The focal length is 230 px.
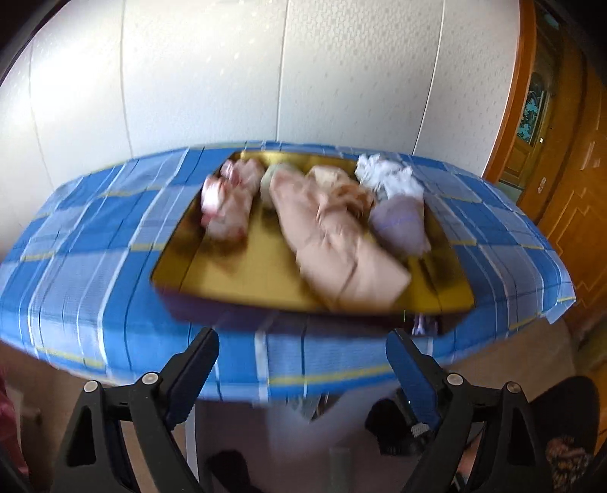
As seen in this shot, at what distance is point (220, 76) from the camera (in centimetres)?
37.0

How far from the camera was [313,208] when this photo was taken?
0.713 feet

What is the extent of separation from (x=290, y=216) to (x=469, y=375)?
680 millimetres

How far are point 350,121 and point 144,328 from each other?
1.923ft

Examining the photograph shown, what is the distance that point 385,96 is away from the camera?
0.45 metres

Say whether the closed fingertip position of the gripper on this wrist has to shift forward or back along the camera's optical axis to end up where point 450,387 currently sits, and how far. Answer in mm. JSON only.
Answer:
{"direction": "back", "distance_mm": 69}

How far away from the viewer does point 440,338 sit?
8.28 inches

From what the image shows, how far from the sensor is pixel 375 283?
17.4 centimetres

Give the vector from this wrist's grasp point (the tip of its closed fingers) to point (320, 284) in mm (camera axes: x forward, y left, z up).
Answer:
(55, -15, 18)

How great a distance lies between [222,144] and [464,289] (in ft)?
1.78

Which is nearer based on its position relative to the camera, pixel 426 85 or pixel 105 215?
pixel 105 215

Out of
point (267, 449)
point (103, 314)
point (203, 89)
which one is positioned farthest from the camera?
point (203, 89)

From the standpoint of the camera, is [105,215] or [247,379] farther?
[105,215]

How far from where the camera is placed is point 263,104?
44.1cm

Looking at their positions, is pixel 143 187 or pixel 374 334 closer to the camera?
pixel 374 334

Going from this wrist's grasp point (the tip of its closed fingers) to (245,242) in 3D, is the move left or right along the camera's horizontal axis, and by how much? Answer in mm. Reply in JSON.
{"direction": "left", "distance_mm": 63}

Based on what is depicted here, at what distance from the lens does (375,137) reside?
0.53 metres

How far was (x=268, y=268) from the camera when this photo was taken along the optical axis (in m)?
0.24

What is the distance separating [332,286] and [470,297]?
128mm

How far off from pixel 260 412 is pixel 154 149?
63.2 centimetres

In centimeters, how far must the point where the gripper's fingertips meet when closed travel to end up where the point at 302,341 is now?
7.0

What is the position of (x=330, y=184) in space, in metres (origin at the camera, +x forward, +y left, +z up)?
(0.300, -0.039, 0.106)

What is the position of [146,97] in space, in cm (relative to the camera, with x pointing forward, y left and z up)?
(35.5, 36.8, 39.4)

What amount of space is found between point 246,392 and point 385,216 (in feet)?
0.75

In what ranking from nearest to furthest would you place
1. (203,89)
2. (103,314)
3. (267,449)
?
1. (103,314)
2. (267,449)
3. (203,89)

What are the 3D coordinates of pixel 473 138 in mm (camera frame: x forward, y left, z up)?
(526, -564, 410)

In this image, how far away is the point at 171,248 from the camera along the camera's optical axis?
183mm
